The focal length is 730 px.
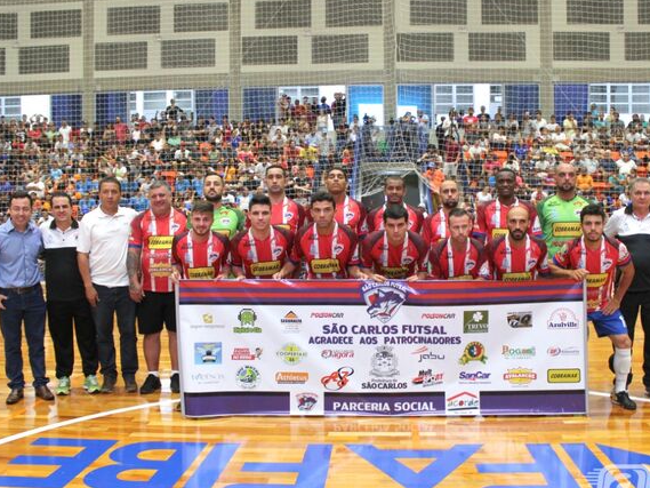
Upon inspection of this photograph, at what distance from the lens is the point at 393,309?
17.9ft

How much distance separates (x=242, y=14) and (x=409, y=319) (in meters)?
20.3

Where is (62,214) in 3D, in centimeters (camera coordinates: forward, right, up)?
(628, -224, 25)

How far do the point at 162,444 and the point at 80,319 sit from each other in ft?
6.22

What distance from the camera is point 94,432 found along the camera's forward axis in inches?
206

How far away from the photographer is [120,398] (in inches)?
246

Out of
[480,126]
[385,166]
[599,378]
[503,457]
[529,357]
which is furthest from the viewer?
[480,126]

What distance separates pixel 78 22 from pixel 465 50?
1307 centimetres

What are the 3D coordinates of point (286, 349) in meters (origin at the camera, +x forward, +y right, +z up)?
(5.53, -0.29, -0.79)

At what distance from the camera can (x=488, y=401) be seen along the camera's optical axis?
215 inches

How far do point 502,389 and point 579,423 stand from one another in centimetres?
60

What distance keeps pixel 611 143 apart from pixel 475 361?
15027 mm

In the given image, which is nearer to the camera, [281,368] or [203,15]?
[281,368]

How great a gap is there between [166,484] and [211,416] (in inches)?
51.4

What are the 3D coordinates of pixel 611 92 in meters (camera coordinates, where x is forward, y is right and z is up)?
(23.17, 9.22, 4.89)

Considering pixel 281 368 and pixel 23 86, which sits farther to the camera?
pixel 23 86

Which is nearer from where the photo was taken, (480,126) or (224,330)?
(224,330)

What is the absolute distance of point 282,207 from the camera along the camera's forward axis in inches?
255

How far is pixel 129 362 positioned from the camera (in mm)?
6513

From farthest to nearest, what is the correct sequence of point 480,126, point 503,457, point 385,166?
point 480,126 > point 385,166 > point 503,457

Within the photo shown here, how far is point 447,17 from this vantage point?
22804 mm

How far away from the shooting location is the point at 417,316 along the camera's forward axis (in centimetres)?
545

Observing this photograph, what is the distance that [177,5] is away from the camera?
23.8 m
